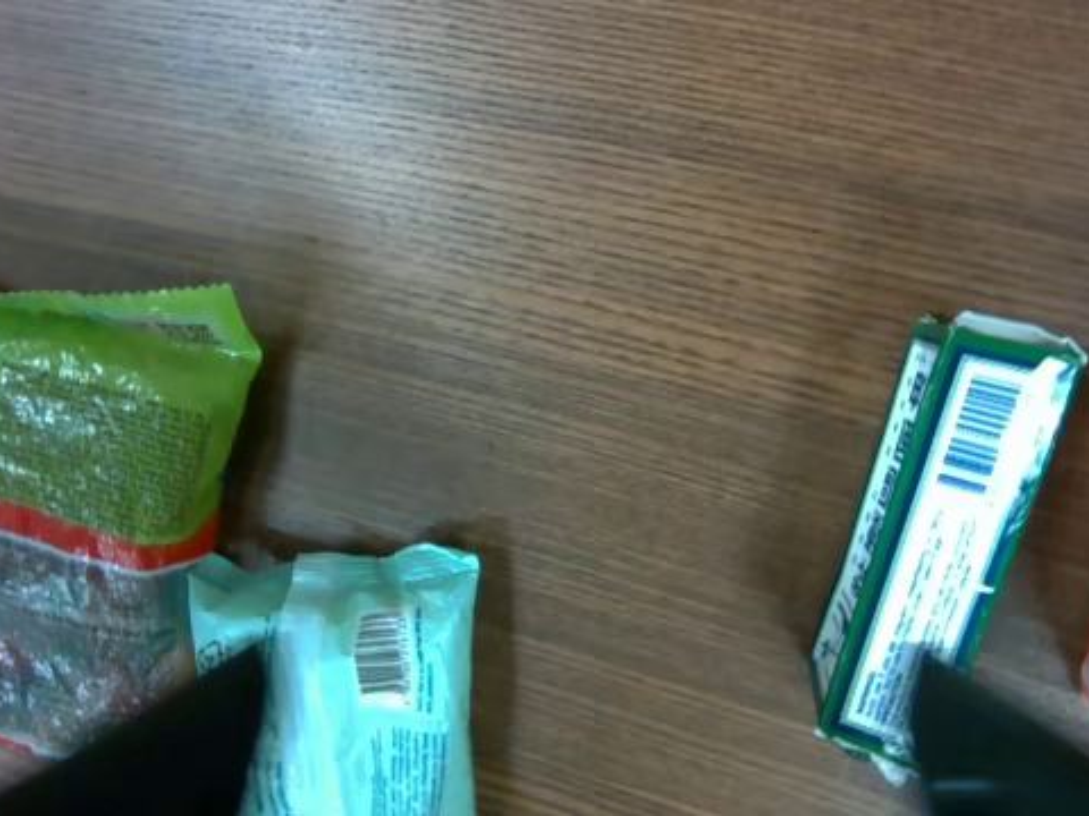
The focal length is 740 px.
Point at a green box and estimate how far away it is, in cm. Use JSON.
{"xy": [990, 370], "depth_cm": 14.0}
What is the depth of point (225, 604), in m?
0.198
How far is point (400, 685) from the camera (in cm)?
19.0
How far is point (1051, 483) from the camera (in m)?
0.172
